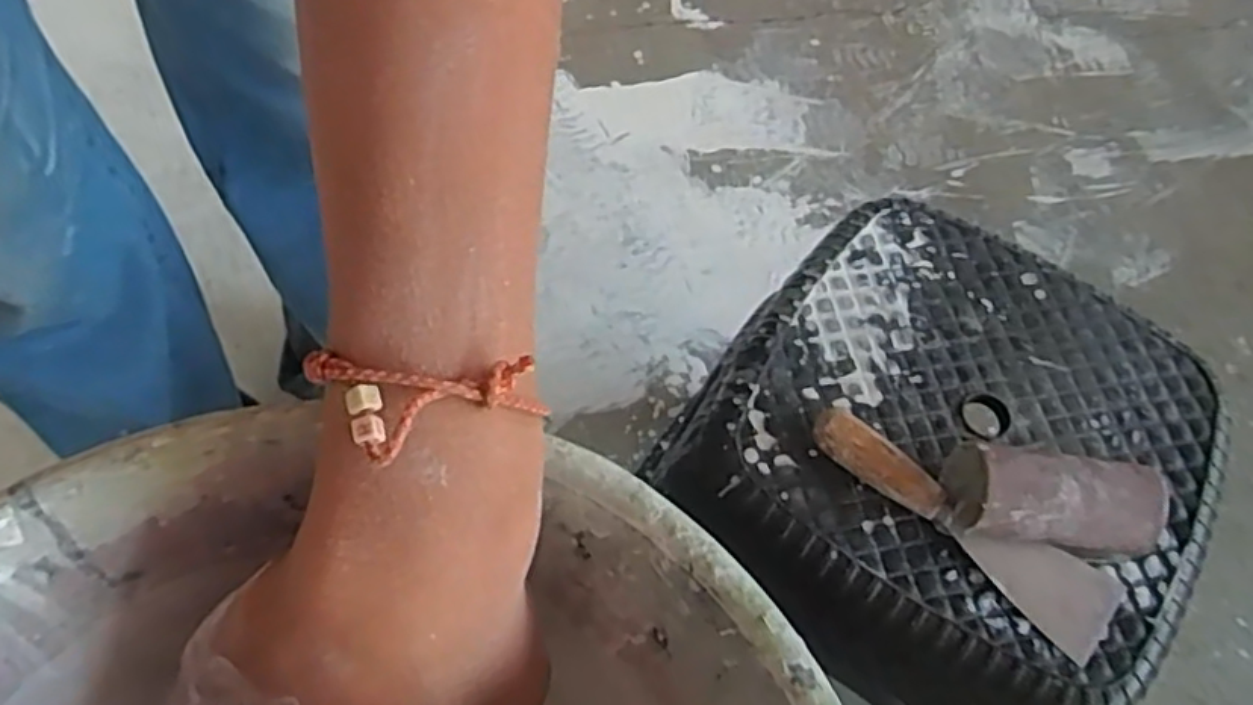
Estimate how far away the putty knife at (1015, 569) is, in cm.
45.6
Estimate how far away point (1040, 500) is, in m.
0.427
